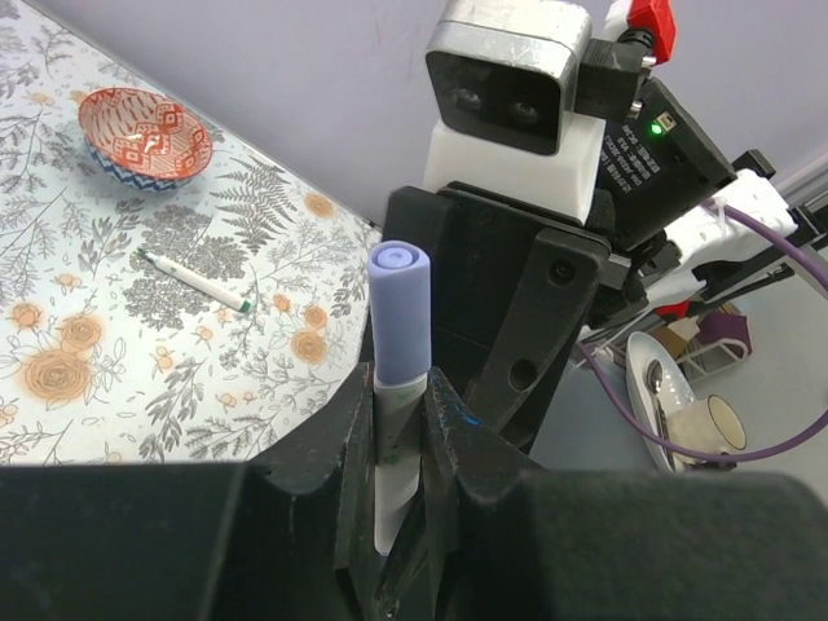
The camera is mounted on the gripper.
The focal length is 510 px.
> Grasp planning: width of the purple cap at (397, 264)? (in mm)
13 millimetres or so.
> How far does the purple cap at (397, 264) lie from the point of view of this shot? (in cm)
Somewhere near 10.0 centimetres.
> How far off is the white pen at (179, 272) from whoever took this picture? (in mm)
Maybe 476 millimetres.
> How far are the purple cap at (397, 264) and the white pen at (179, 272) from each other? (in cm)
About 43.2 centimetres.
